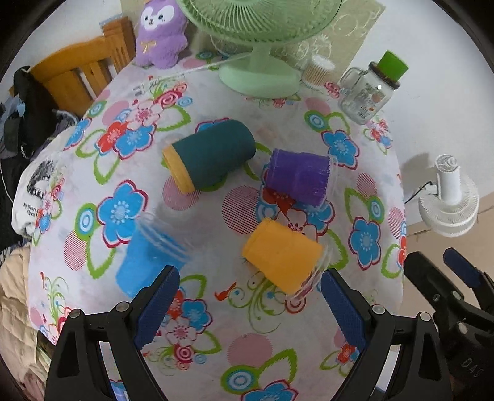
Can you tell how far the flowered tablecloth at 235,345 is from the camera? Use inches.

Around 8.0 inches.

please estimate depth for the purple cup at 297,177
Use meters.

Around 0.213 meters.

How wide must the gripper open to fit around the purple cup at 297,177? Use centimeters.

Around 7.4 centimeters, I'd say.

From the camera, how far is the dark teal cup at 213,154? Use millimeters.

Roughly 212 millimeters.

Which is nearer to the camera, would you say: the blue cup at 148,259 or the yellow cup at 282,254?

The blue cup is closest.

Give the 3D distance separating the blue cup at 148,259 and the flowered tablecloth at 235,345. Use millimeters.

Looks like 155 millimeters.

